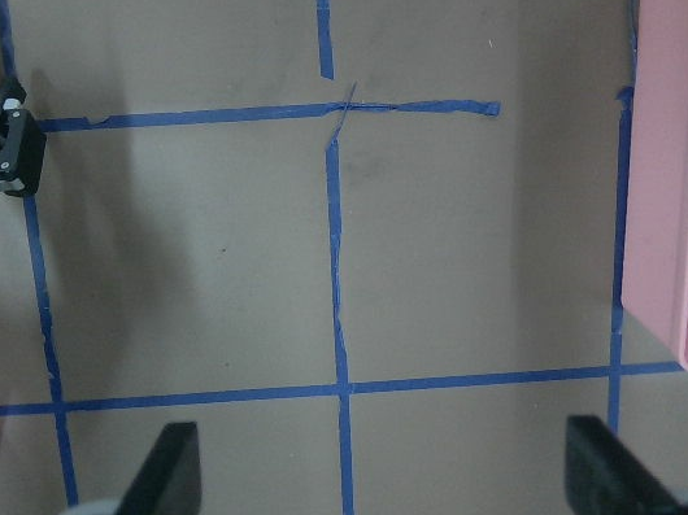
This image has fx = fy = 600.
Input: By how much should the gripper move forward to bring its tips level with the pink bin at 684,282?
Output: Approx. 0.244m
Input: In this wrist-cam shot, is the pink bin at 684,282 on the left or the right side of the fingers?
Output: Right
